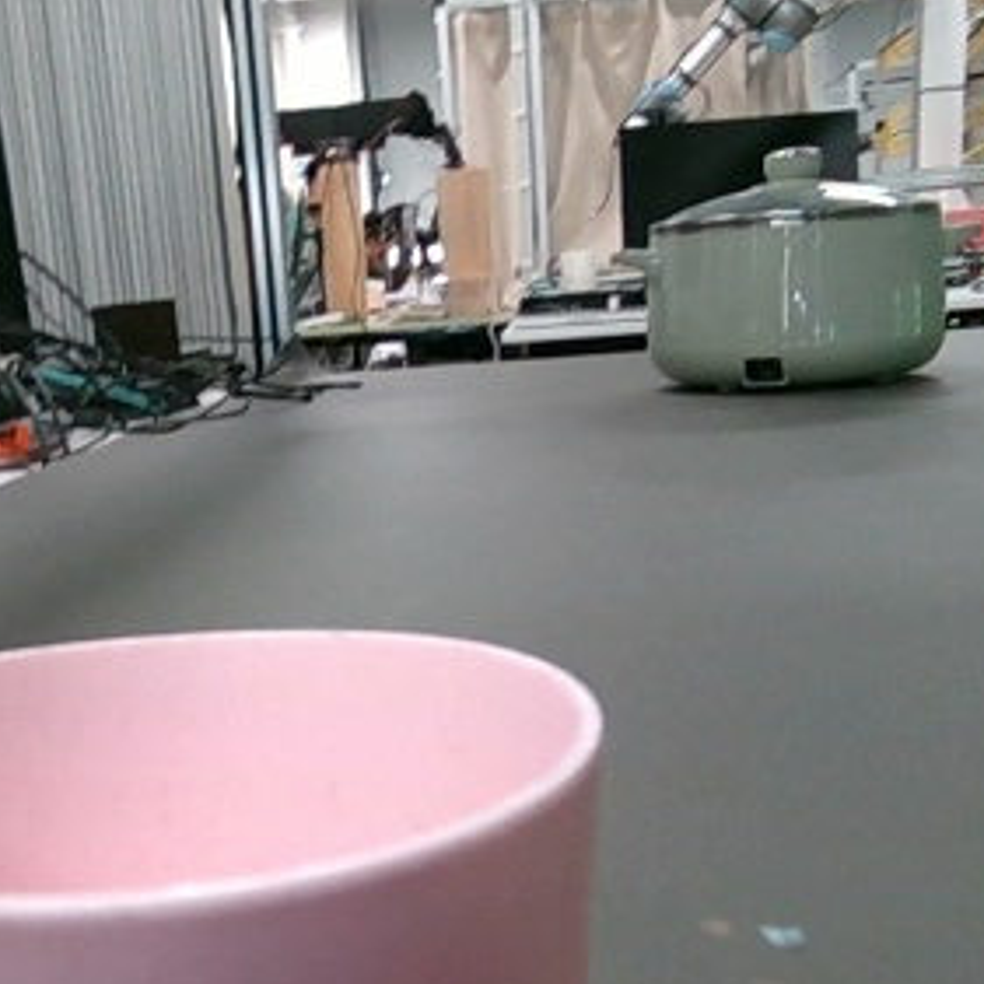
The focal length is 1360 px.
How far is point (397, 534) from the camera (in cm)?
63.8
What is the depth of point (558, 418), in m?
1.070
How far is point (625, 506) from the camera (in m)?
0.659
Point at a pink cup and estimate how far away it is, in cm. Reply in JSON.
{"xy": [155, 964], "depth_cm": 7.6}
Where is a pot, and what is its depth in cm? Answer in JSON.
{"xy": [803, 278], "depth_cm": 106.2}
